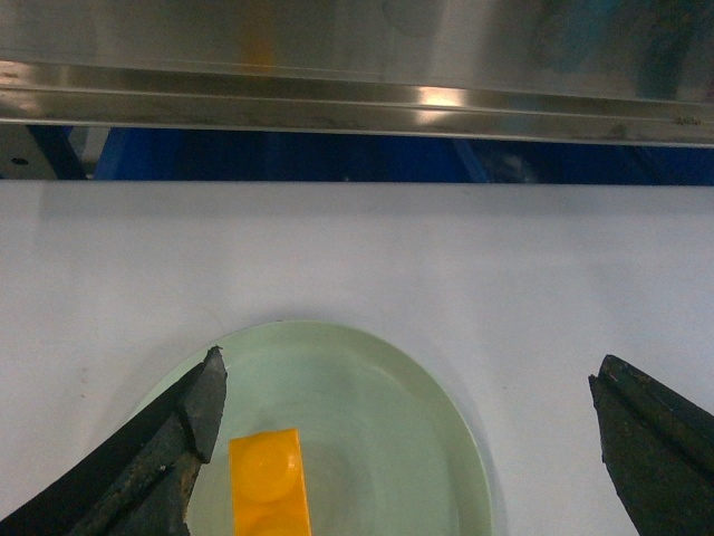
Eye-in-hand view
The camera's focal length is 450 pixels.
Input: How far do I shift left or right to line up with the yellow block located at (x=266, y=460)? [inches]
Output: Left 1.8 in
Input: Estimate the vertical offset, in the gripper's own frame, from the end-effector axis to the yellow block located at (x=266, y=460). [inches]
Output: Down 3.0 in
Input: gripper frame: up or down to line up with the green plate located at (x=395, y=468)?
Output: Down
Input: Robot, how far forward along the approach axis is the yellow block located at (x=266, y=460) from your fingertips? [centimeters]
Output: 3.8 cm
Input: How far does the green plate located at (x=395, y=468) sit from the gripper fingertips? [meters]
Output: 0.155 m
